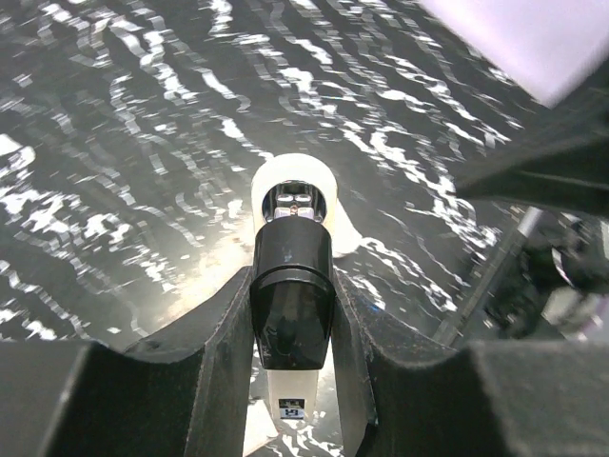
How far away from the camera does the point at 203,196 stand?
437 millimetres

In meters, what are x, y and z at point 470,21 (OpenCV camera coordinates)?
(0.278, -0.337, 0.592)

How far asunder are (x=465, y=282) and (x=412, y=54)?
1.139 feet

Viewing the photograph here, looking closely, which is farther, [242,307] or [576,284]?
[576,284]

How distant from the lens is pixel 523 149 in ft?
0.620

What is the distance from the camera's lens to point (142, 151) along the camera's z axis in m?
0.436

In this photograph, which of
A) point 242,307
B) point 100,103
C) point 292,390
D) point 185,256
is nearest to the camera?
point 242,307

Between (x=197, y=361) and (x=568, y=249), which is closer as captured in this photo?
(x=197, y=361)

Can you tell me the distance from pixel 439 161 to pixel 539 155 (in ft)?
1.150

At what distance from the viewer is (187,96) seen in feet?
1.534

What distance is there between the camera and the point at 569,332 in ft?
1.603

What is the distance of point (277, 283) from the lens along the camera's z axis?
0.117 metres

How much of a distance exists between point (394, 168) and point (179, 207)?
282 mm

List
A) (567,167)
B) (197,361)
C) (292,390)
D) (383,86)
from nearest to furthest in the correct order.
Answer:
1. (197,361)
2. (292,390)
3. (567,167)
4. (383,86)

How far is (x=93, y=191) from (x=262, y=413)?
0.988 feet

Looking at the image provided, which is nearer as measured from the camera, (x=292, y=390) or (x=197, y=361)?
(x=197, y=361)

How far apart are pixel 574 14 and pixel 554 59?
0.065 m

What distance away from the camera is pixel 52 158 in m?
0.413

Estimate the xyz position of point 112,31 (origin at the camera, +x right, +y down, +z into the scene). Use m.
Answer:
(-0.236, -0.254, 0.470)

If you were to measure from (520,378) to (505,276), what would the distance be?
0.527 m

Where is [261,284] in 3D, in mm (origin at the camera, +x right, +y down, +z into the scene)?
(-12, 17, 120)

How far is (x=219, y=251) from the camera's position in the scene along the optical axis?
16.69 inches

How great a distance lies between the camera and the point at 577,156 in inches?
7.20
